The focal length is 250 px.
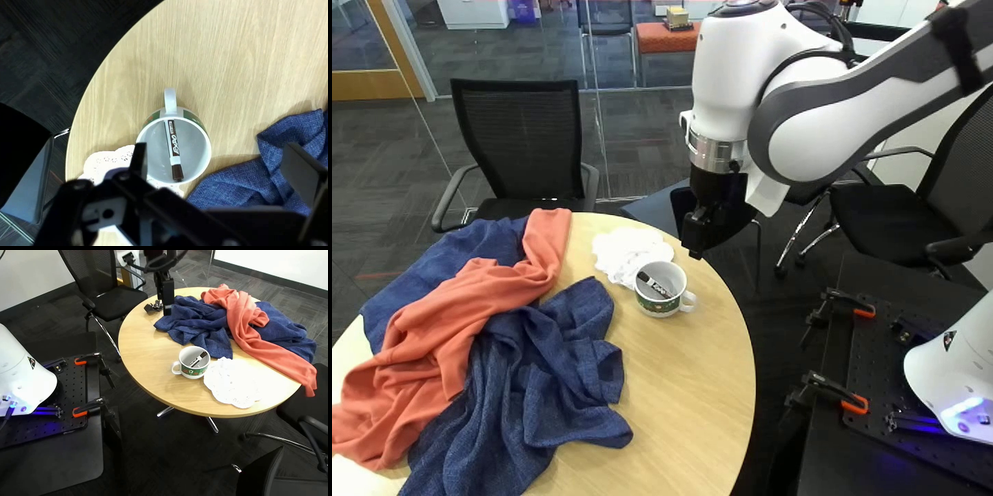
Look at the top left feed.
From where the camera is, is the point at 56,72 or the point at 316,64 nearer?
the point at 316,64

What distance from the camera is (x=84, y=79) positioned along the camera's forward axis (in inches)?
47.00

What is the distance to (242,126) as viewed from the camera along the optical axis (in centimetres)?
46.9

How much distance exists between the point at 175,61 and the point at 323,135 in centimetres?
29.0

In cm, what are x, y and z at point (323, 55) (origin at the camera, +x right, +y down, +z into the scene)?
(26.6, -11.4, 41.6)

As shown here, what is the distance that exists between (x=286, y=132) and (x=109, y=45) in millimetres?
897

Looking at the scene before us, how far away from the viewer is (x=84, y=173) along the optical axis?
1.717ft

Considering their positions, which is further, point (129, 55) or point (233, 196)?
point (233, 196)

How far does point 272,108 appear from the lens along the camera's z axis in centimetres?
45.4

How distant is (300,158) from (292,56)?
34.1 cm

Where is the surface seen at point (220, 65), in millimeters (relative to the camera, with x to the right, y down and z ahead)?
(96, -99, 427)

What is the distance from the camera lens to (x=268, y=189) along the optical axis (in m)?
0.479

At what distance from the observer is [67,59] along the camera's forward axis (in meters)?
1.163

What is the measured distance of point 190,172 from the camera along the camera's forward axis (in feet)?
1.385

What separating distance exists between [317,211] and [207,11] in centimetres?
37.4

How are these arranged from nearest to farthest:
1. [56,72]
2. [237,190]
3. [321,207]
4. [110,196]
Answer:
[321,207] → [110,196] → [237,190] → [56,72]

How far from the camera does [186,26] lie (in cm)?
40.6

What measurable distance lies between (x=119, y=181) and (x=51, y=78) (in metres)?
1.223

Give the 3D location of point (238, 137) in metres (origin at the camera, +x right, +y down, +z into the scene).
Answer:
(0.142, 0.026, 0.476)

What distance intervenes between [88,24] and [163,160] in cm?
87.6

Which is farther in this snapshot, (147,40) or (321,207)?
(147,40)

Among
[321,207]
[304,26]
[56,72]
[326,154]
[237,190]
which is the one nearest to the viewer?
[321,207]

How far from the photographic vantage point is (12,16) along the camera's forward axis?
1105 millimetres
